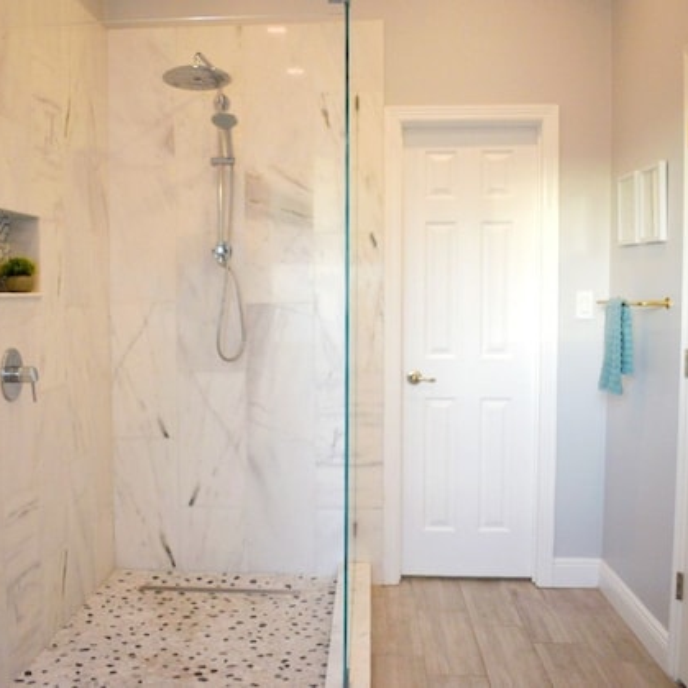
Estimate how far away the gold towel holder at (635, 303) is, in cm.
264.6
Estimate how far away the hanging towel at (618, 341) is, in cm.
284.2
